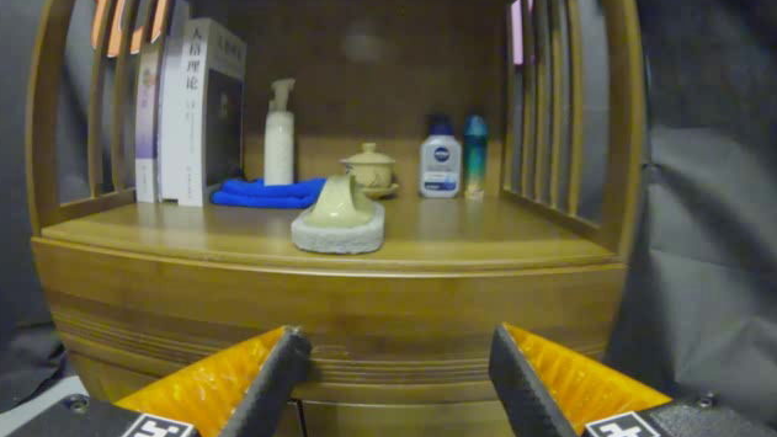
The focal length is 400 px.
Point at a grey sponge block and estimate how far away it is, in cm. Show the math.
Location: (317, 239)
Opposite edges: (292, 239), (383, 226)
Size in pixels = sqrt((383 - 292)^2 + (239 - 226)^2) = 92 px
True size: about 7.2 cm
Depth = focal length * true size / size in pixels = 400 * 7.2 / 92 = 31.3 cm
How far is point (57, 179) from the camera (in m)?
0.303
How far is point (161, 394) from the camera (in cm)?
9.0
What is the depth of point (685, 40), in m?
0.739
